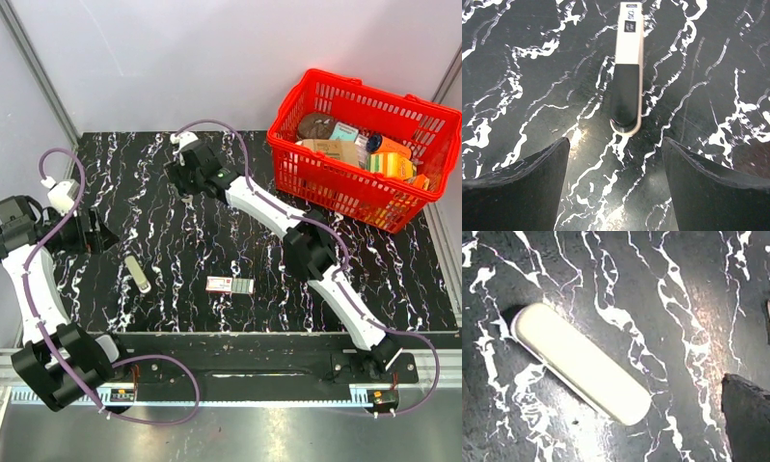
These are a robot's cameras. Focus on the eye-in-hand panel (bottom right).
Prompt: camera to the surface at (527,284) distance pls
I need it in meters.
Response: Somewhere near 0.317 m.

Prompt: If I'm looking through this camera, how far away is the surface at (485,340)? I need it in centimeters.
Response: It's about 30.8 cm away.

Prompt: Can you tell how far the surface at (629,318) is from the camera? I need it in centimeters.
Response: It's roughly 34.9 cm from the lens.

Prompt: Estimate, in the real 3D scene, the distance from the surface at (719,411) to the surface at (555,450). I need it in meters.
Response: Close to 0.145 m.

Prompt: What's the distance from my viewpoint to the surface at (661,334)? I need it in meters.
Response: 0.360 m.

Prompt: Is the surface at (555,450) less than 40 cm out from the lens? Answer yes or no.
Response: yes

